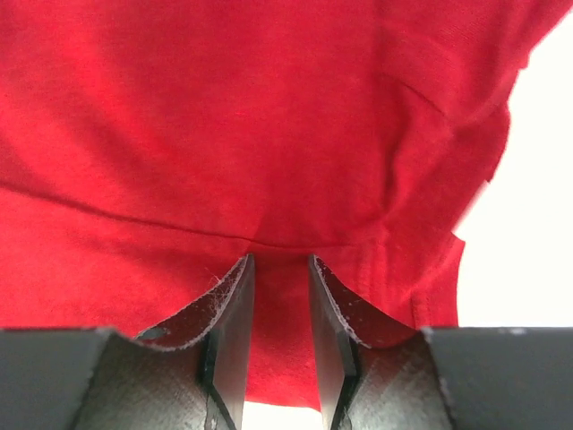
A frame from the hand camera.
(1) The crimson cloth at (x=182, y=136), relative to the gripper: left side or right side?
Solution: I'd say left.
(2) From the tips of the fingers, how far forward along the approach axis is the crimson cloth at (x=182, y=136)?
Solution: 3.1 cm ahead.
